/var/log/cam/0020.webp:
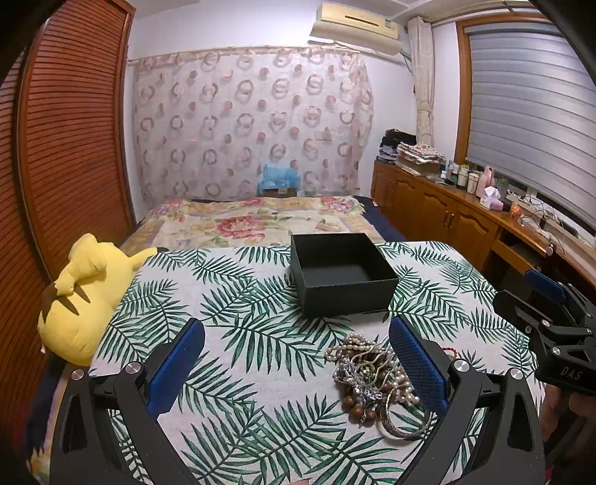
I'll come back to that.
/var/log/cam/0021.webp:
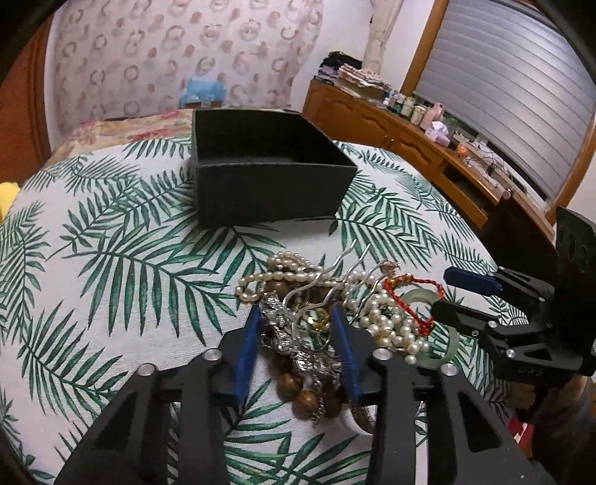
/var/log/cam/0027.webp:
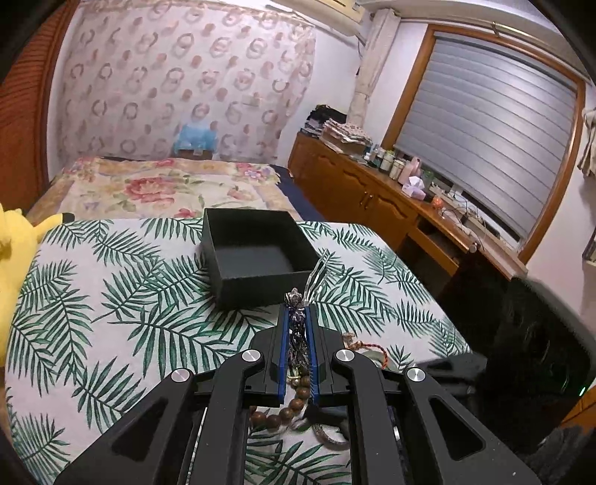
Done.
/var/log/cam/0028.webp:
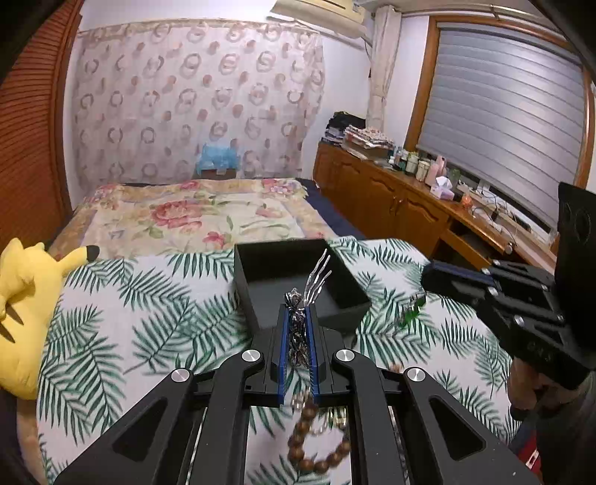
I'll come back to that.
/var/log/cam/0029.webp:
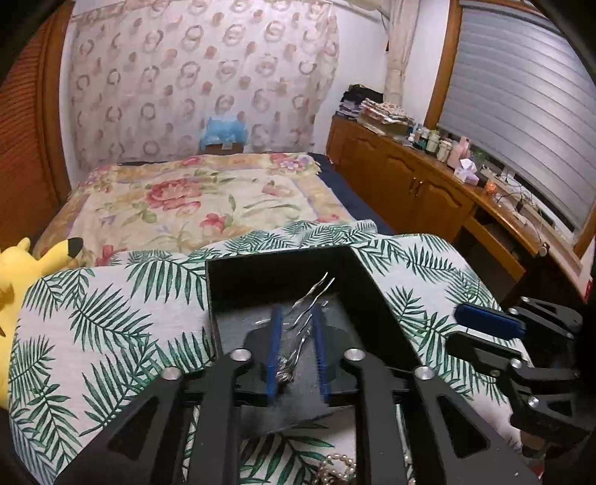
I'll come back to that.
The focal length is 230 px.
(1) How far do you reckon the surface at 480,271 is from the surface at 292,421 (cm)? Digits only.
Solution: 155.6
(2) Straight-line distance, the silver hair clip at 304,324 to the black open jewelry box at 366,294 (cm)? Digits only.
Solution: 6.3
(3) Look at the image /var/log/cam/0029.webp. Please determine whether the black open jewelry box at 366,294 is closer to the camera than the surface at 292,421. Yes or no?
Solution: no
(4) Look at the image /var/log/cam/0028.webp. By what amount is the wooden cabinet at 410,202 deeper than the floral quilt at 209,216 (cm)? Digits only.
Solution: 33.1
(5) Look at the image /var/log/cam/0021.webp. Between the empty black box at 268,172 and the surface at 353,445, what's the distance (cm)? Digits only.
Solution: 18.2
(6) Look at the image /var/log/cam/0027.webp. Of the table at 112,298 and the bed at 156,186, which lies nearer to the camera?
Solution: table
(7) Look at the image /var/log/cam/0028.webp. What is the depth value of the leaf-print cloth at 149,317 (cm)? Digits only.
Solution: 22.5
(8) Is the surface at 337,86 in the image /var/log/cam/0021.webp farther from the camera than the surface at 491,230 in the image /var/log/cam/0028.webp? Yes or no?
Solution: yes
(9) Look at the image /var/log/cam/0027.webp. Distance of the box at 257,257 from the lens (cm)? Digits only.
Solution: 33.3
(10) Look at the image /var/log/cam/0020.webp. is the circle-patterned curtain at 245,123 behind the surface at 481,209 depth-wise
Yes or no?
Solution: yes
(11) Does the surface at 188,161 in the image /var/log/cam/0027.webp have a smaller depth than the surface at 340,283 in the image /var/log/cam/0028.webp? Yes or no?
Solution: no
